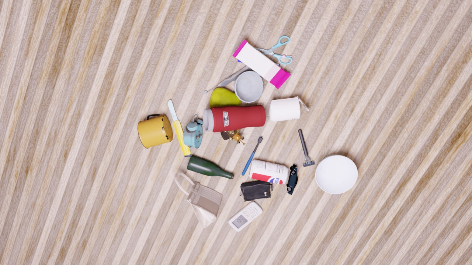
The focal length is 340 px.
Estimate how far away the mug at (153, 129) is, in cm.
120.0
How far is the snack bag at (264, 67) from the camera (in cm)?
113.0
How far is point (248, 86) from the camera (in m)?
1.130
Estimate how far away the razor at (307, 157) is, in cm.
121.5
